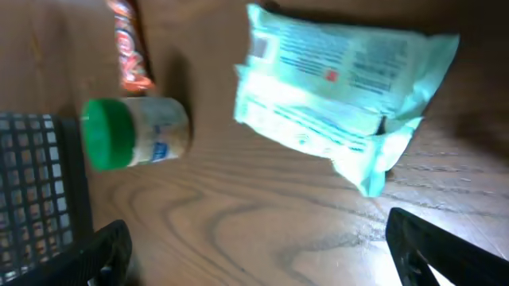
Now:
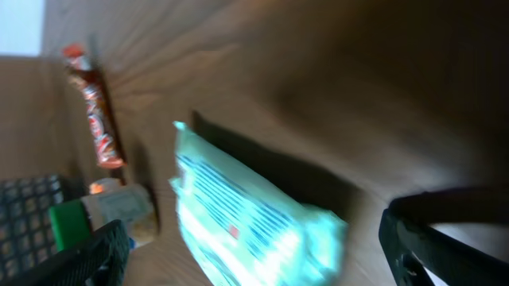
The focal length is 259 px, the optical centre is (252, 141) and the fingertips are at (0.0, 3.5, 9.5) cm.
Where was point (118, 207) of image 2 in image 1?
[157, 110]
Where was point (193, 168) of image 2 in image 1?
[280, 35]
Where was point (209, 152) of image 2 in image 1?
[297, 20]
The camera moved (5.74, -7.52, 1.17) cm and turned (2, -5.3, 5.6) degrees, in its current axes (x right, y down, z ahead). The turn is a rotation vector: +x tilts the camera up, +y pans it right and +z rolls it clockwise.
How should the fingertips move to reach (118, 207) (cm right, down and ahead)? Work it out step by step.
Match in image 1: (157, 110)
Lens distortion: small
Corrected for the turn = (157, 110) rotated by (-2, 5.3, -5.6) degrees = (182, 128)
Shift in y = 128 - 207 = -79 px
Pixels from centre = 128 - 141 = -13 px
Depth = (focal length * move down - pixels from centre * move ahead) / shift = (259 * (-7.52) - (-13) * 1.17) / (-79) = (-1947.68 - (-15.21)) / (-79) = -1932.47 / (-79) = 24.5 cm
Right of the camera: about -12.9 cm
Down from the camera: about 6.3 cm
From the fingertips = (right, down, depth) - fingertips = (-12.9, 6.3, 24.5) - (0.0, 3.5, 9.5) = (-12.9, 2.8, 15.0) cm
Between the fingers? no
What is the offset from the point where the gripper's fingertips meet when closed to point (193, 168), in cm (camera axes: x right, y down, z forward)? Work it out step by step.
Match in image 1: (280, 35)
Lens distortion: small
Corrected for the turn = (280, 35) rotated by (-2, 5.3, -5.6) degrees = (294, 41)
Shift in y = 41 - 168 = -127 px
Pixels from centre = 41 - 141 = -100 px
Depth = (focal length * move down - pixels from centre * move ahead) / shift = (259 * (-7.52) - (-100) * 1.17) / (-127) = (-1947.68 - (-117)) / (-127) = -1830.68 / (-127) = 14.4 cm
Right of the camera = (x - centre x) * depth / focal length = (193 - 252) * 14.4 / 259 = -3.3 cm
Down from the camera = (y - centre y) * depth / focal length = (168 - 141) * 14.4 / 259 = 1.5 cm
From the fingertips = (right, down, depth) - fingertips = (-3.3, 1.5, 14.4) - (0.0, 3.5, 9.5) = (-3.3, -2.0, 4.9) cm
Between the fingers? no
